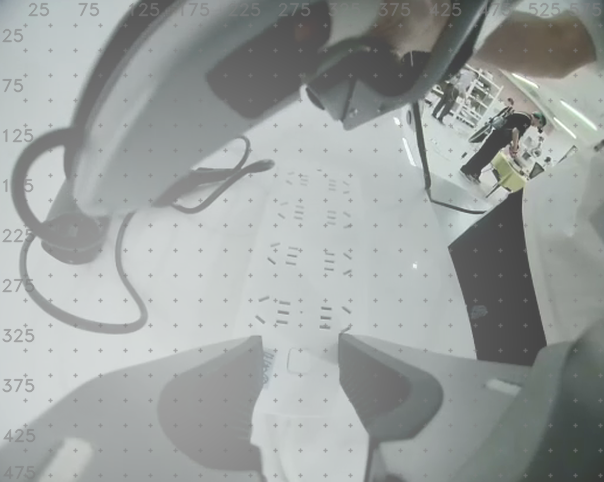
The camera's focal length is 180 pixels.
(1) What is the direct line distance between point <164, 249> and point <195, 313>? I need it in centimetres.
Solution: 7.7 cm
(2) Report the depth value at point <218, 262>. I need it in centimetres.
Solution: 16.0 cm
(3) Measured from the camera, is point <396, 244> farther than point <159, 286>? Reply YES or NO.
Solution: YES
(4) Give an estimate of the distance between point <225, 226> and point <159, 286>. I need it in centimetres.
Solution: 8.9 cm
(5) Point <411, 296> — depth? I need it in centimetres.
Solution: 16.5 cm
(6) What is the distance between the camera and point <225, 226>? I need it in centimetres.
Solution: 17.9 cm
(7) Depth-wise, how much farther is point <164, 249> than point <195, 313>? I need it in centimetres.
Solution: 2.2 cm
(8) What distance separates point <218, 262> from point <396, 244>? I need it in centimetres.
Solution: 19.7 cm
